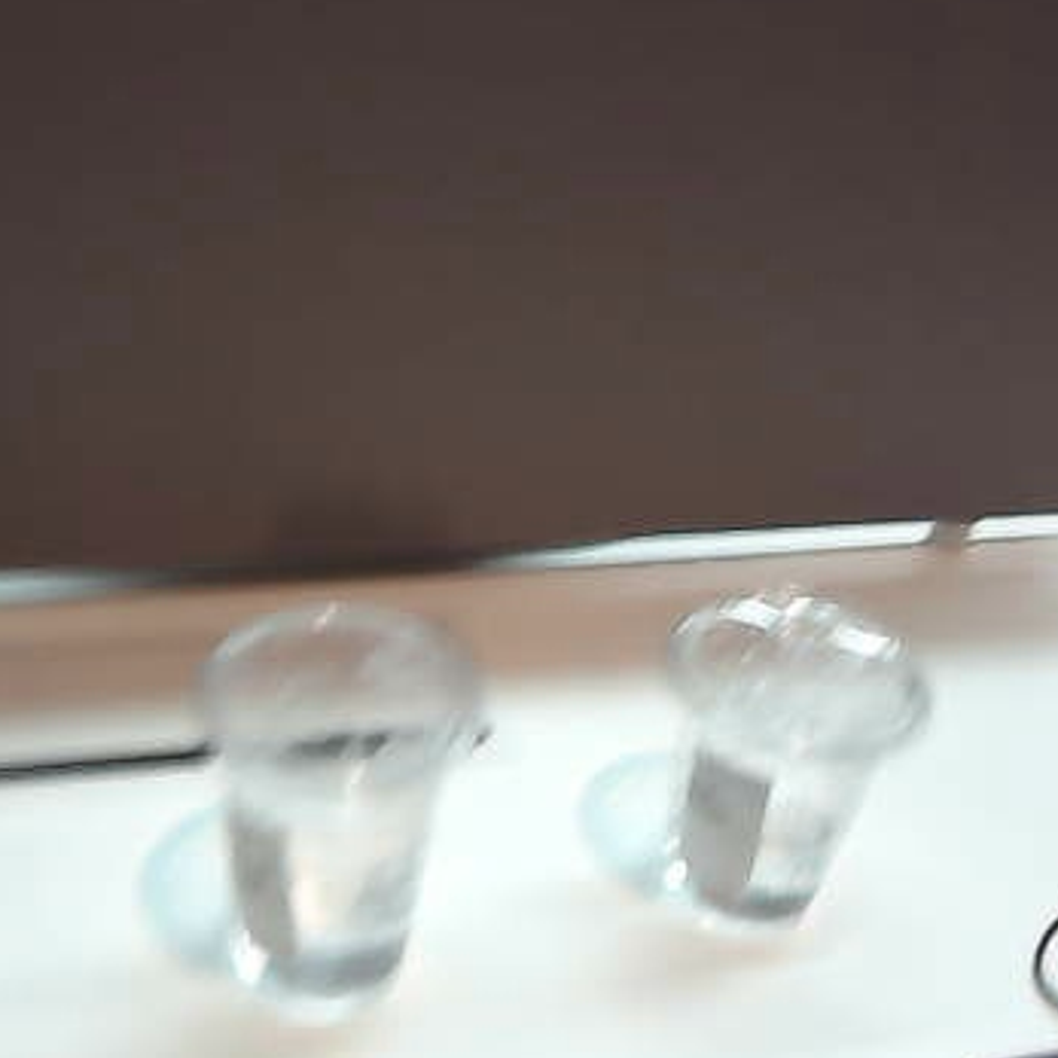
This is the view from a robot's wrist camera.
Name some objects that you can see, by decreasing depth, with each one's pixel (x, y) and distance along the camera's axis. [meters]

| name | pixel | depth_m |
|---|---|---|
| clear plastic cup | [794, 696] | 0.500 |
| clear plastic cup | [336, 730] | 0.467 |

